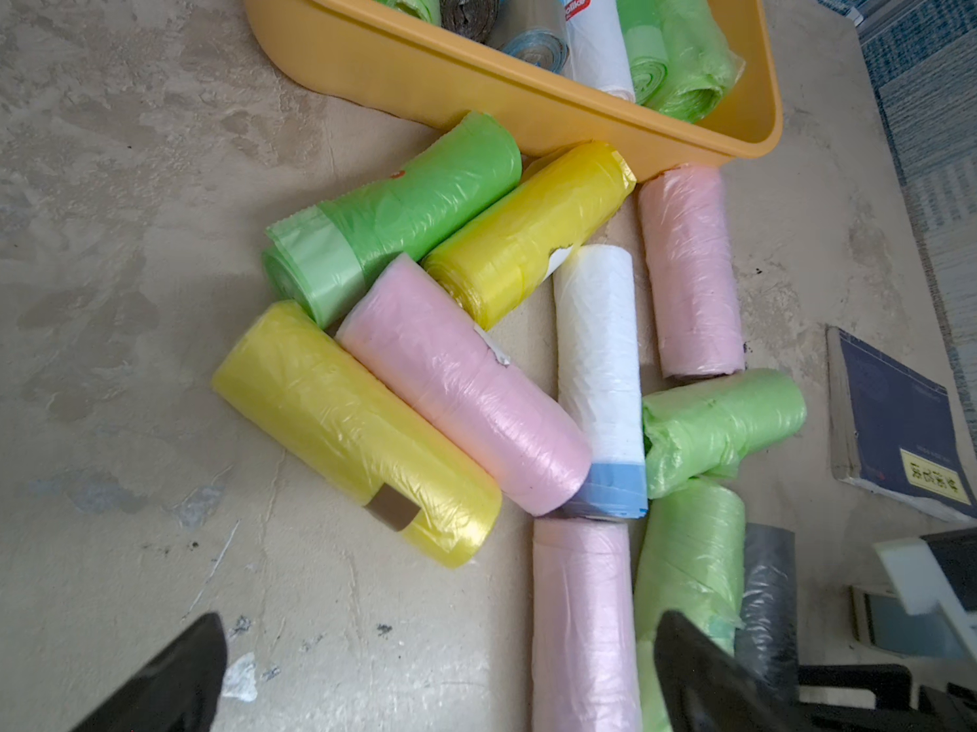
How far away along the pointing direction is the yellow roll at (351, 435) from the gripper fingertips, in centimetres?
8.3 cm along the approach axis.

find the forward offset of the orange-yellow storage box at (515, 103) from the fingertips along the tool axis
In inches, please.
The orange-yellow storage box at (515, 103): 8.0 in.

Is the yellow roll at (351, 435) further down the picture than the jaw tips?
No.

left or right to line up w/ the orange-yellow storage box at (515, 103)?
right

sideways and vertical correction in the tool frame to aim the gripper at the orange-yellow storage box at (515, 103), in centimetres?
Move the gripper 3.8 cm to the right and 10.6 cm up.

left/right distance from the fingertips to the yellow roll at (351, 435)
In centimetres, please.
It's 3.6 cm to the left.

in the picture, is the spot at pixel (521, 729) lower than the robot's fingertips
Yes.

